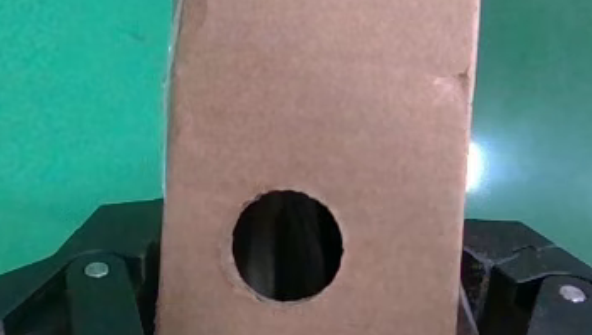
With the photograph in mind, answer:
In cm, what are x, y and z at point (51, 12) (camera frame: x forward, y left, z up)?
(53.3, 18.2, 11.5)

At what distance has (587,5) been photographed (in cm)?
81.6

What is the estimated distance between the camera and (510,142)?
76.0 centimetres

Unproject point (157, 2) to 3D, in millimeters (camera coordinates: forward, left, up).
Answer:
(573, 110, 130)

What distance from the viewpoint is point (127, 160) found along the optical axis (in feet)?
1.80

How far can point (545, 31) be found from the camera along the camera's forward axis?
788 mm

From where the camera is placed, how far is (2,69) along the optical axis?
51.1 cm

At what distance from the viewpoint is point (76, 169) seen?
1.744 feet

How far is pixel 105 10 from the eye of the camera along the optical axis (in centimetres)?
55.4

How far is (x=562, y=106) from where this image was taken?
79.5cm

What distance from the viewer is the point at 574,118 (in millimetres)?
801
